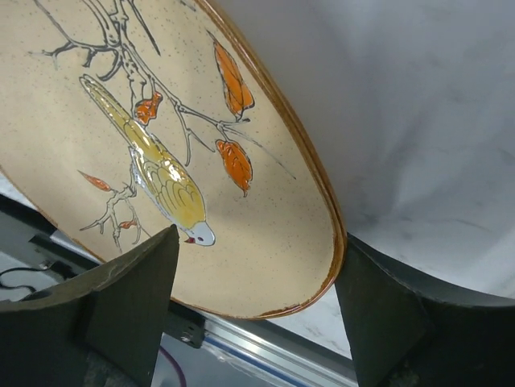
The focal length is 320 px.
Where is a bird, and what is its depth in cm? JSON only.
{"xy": [158, 172], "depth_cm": 15.6}
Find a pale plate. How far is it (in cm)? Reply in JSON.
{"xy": [147, 122], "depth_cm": 13.8}
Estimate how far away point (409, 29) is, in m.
0.09
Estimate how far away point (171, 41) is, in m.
0.11
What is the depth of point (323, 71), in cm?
10.3
